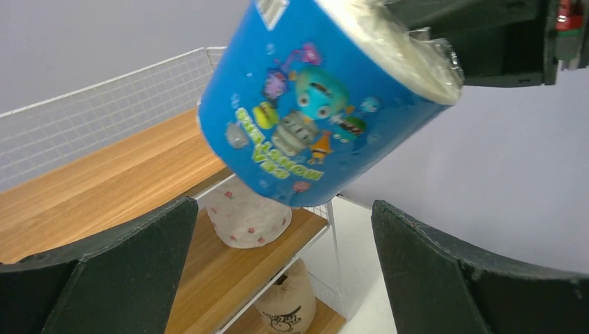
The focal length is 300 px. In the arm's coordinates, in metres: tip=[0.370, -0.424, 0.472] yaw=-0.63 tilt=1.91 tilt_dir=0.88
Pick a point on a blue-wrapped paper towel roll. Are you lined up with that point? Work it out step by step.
Blue-wrapped paper towel roll: at (328, 86)
Spot straight below the gripper: (294, 255)
Error right in the picture ≈ 0.028 m
Error up in the picture ≈ -0.002 m
Picture right, in the arm's axes = (cos(yaw), sin(yaw)) = (cos(-0.63), sin(-0.63)) = (0.808, -0.589)
Picture up, in the arm's axes = (-sin(yaw), cos(yaw)) = (0.589, 0.808)
Move = error right × picture right + error up × picture up = 0.028 × (0.808, -0.589) + (-0.002) × (0.589, 0.808) = (0.021, -0.018) m
Goal = tip + move = (0.370, -0.424) + (0.021, -0.018) = (0.391, -0.442) m
Distance to move = √(0.021² + (-0.018)²) = 0.028 m
Lined up (within 0.02 m)? 0.028 ≥ 0.02, so no
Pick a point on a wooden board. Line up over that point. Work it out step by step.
Wooden board: at (228, 273)
Spot straight below the gripper: (294, 255)
Error right in the picture ≈ -0.114 m
Error up in the picture ≈ 0.135 m (as if seen from straight overhead; perspective puts the point's pixel below the landing spot)
Picture right, in the arm's axes = (cos(yaw), sin(yaw)) = (cos(-0.63), sin(-0.63)) = (0.808, -0.589)
Picture up, in the arm's axes = (-sin(yaw), cos(yaw)) = (0.589, 0.808)
Move = error right × picture right + error up × picture up = -0.114 × (0.808, -0.589) + 0.135 × (0.589, 0.808) = (-0.013, 0.176) m
Goal = tip + move = (0.370, -0.424) + (-0.013, 0.176) = (0.357, -0.248) m
Distance to move = √((-0.013)² + 0.176²) = 0.176 m
Lined up to begin with (within 0.02 m)? 0.176 ≥ 0.02, so no
